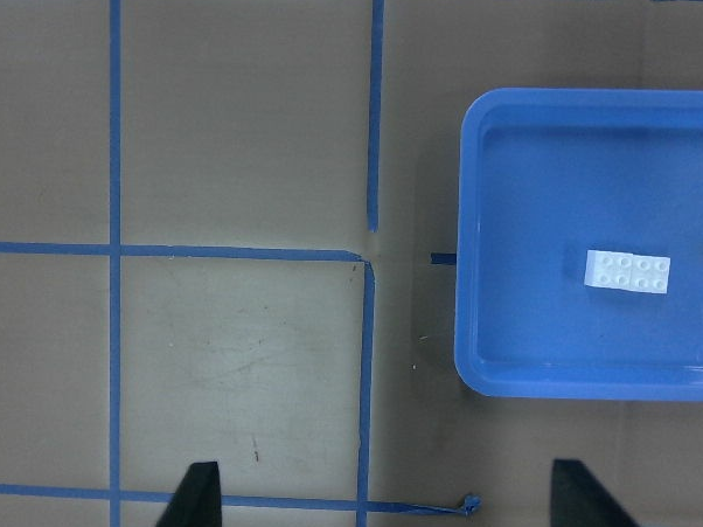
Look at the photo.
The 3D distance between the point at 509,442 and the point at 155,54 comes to 49.0 cm.
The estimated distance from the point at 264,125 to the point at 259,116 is 1.0 cm.
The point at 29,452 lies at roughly 52.4 cm from the camera.
